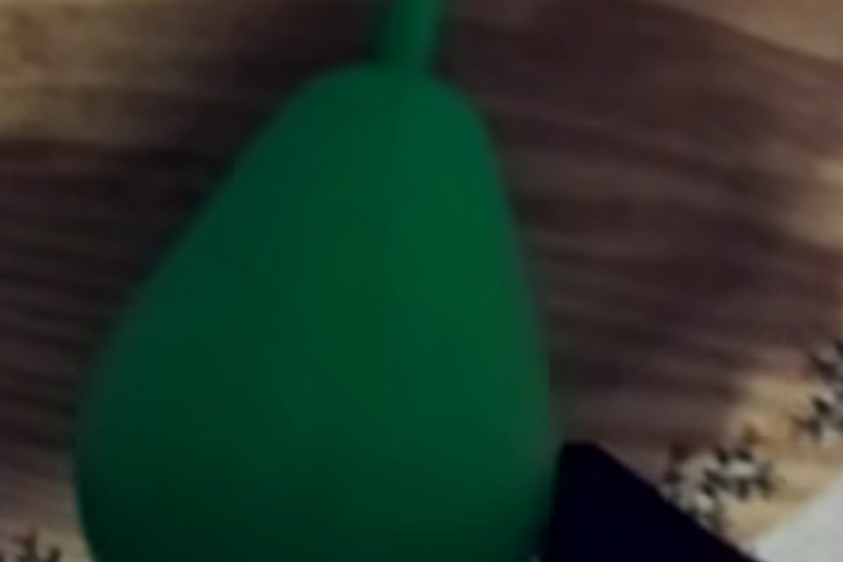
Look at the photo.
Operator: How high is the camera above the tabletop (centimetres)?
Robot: 13.0 cm
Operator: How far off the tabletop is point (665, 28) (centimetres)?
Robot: 0.0 cm
